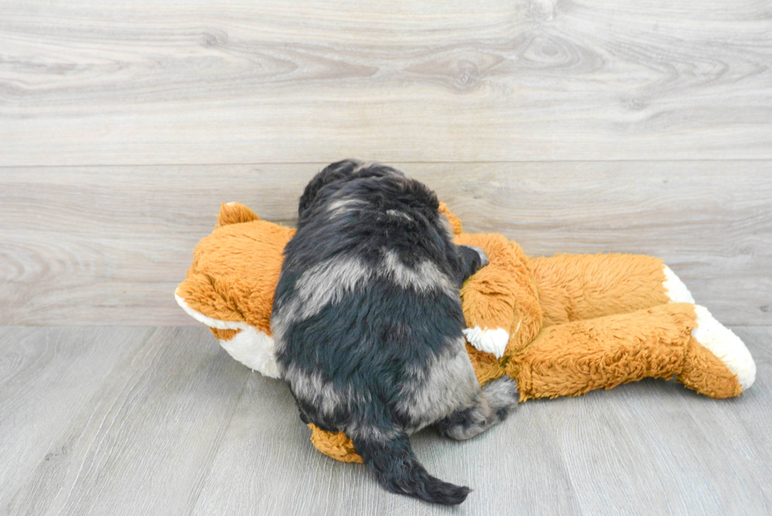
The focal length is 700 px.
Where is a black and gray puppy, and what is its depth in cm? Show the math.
Location: (382, 323)
Edges: (342, 162), (424, 498)
Size in pixels = √((424 - 342)² + (498 - 162)²) = 346 px
Real size ≈ 33.2 cm
Distance = focal length · real size / size in pixels = 700 · 33.2 / 346 = 67.2 cm
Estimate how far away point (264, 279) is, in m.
0.75
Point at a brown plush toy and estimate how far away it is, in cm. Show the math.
Location: (502, 317)
Edges: (179, 286), (746, 349)
Size in pixels = √((746 - 179)² + (349 - 286)²) = 570 px
Real size ≈ 63.2 cm
Distance = focal length · real size / size in pixels = 700 · 63.2 / 570 = 77.6 cm
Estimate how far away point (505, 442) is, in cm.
73.1
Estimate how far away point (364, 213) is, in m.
0.70
